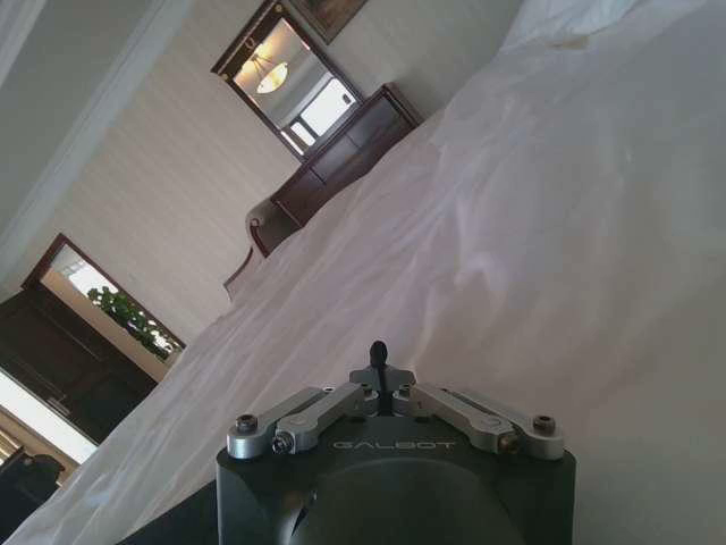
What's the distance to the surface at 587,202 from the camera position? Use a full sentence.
In camera coordinates, the surface at 587,202 has a depth of 22.2 centimetres.
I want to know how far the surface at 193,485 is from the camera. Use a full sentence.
The distance from the camera to the surface at 193,485 is 36.5 centimetres.
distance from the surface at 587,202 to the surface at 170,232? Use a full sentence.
The distance of the surface at 587,202 from the surface at 170,232 is about 425.1 centimetres.
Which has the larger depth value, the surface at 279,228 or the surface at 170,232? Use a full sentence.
Of the pair the surface at 279,228 and the surface at 170,232, the one farther out is the surface at 170,232.
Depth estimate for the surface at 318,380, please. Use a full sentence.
The distance from the camera to the surface at 318,380 is 34.1 centimetres.
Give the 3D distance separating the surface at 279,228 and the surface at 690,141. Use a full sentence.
The straight-line distance between the surface at 279,228 and the surface at 690,141 is 323.4 centimetres.
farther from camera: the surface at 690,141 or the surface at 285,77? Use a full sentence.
Of the two, the surface at 690,141 and the surface at 285,77, the farther is the surface at 285,77.
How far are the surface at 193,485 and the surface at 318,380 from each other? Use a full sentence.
As the crow flies, the surface at 193,485 to the surface at 318,380 is 14.3 centimetres.
